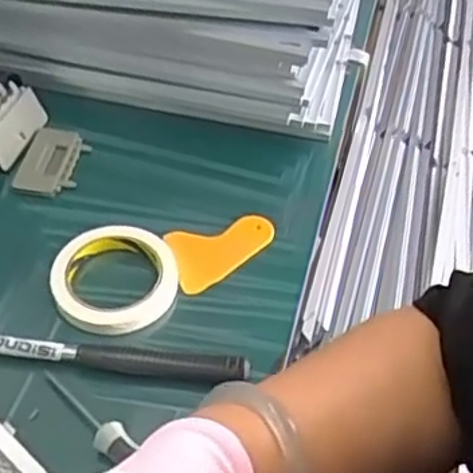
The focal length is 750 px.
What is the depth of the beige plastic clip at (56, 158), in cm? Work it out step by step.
Endpoints: (67, 130), (38, 194)
Real span ≈ 6.9 cm
Span in pixels = √((67 - 38)² + (194 - 130)²) = 70 px
Distance = focal length · real span / span in pixels = 750 · 6.9 / 70 = 73.9 cm
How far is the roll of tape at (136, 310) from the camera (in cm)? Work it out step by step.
Endpoints: (48, 280), (178, 280)
Real span ≈ 11.1 cm
Span in pixels = 178 - 48 = 130 px
Distance = focal length · real span / span in pixels = 750 · 11.1 / 130 = 64.0 cm
